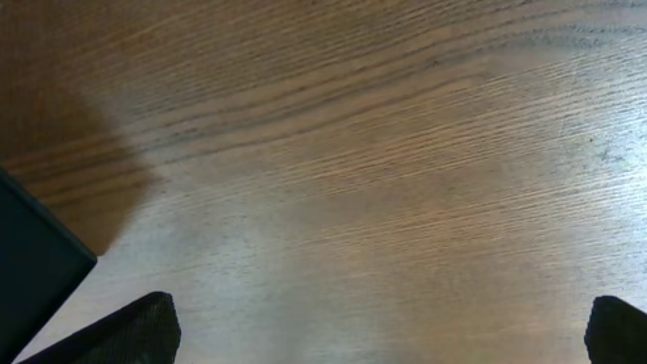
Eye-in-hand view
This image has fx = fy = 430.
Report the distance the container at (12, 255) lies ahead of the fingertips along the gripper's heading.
That'd be 12.4 centimetres.

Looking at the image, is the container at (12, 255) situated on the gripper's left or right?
Left for the container at (12, 255).

